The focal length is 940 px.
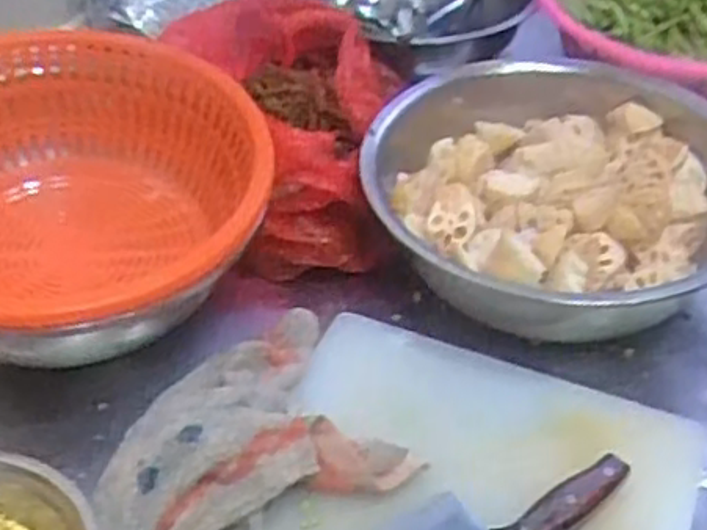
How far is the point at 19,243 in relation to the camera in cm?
92.6

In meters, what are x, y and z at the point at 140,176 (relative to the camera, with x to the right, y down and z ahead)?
(-0.225, -0.094, 0.982)

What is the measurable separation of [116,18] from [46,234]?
37.1 cm

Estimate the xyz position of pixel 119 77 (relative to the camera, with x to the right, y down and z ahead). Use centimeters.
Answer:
(-24.0, -19.3, 95.3)

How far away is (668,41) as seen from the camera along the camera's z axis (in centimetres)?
96.2

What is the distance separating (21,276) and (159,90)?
0.232m

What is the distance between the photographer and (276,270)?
2.950ft

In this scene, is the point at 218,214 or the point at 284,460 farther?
the point at 218,214

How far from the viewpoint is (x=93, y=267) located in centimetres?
90.7

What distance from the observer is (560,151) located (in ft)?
2.965

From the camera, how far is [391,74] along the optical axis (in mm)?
1002

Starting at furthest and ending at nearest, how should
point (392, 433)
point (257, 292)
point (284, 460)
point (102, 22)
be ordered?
point (102, 22) → point (257, 292) → point (392, 433) → point (284, 460)

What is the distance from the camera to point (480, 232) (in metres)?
0.839

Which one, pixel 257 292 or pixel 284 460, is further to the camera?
pixel 257 292

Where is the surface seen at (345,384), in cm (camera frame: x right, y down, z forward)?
(-0.7, 10.0, 79.4)

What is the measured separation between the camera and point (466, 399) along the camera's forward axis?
2.615 ft

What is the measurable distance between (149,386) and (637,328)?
426mm

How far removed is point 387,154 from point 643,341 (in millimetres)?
290

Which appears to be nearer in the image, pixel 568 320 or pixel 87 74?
pixel 568 320

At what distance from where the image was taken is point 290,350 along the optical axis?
2.599ft

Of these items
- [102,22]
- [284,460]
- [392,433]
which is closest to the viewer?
[284,460]

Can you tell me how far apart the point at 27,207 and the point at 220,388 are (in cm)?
36.1

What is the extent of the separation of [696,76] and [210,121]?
0.487m
